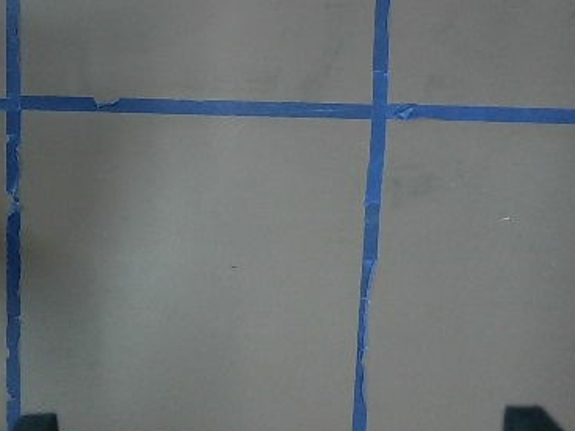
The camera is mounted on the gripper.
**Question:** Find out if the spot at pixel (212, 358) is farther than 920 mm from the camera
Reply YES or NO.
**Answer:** NO

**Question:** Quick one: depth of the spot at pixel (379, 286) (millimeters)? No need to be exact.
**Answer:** 505 mm

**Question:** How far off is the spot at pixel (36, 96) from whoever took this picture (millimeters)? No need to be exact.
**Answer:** 465 mm

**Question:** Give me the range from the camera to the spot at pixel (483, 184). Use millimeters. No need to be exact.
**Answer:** 496 mm

